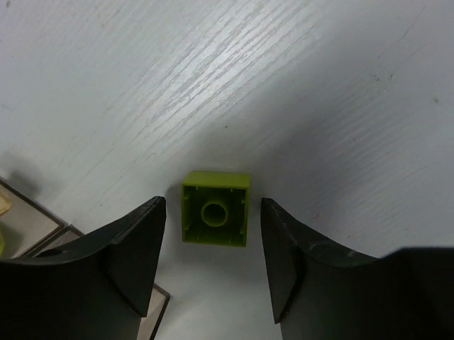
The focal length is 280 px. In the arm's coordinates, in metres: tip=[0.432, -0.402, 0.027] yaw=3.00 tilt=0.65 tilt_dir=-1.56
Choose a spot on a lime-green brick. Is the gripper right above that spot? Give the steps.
Lime-green brick: at (216, 208)
Where the gripper would land: (211, 203)
Gap right in the picture ≈ 0.005 m
Gap up in the picture ≈ 0.002 m
Picture right, in the arm's axes = (cos(yaw), sin(yaw)) = (cos(3.00), sin(3.00)) = (-0.990, 0.141)
Picture up, in the arm's axes = (-sin(yaw), cos(yaw)) = (-0.141, -0.990)
Move = gap right × picture right + gap up × picture up = 0.005 × (-0.990, 0.141) + 0.002 × (-0.141, -0.990) = (-0.005, -0.001) m
Goal = tip + move = (0.432, -0.402) + (-0.005, -0.001) = (0.427, -0.403) m
Length of the move = √((-0.005)² + (-0.001)²) = 0.005 m
Lined up (within 0.02 m)? 0.005 < 0.02, so yes
